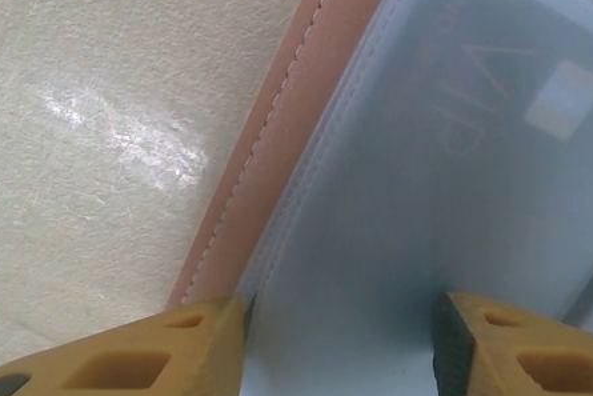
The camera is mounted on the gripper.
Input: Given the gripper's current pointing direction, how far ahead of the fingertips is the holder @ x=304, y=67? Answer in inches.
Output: 0.6 inches
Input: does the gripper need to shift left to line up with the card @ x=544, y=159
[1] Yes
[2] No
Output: [2]
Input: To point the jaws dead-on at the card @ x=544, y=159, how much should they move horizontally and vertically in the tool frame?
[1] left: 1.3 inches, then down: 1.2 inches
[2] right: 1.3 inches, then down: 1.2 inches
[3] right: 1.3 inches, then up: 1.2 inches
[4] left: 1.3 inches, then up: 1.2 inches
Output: [3]
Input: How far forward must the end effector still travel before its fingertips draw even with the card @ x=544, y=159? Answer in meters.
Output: 0.006 meters
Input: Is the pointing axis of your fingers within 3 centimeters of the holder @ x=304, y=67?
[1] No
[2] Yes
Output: [1]
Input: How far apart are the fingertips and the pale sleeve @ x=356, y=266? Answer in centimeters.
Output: 1.0 centimeters
